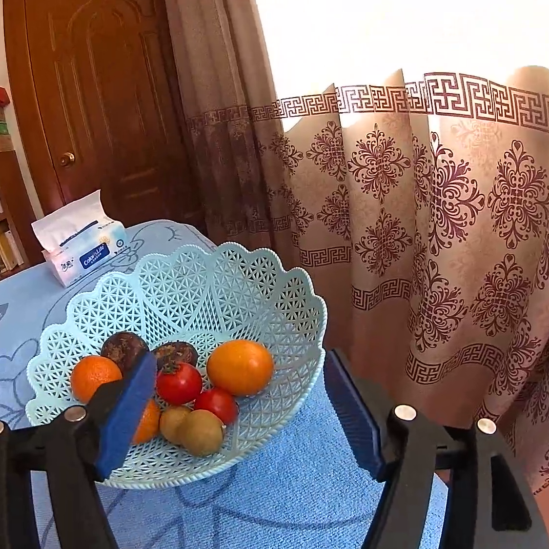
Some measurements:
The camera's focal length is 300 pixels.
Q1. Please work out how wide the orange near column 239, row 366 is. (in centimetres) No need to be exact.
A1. about 4 cm

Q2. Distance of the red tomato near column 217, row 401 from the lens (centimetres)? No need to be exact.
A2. about 17 cm

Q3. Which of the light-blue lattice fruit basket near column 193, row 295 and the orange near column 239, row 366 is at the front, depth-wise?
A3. the orange

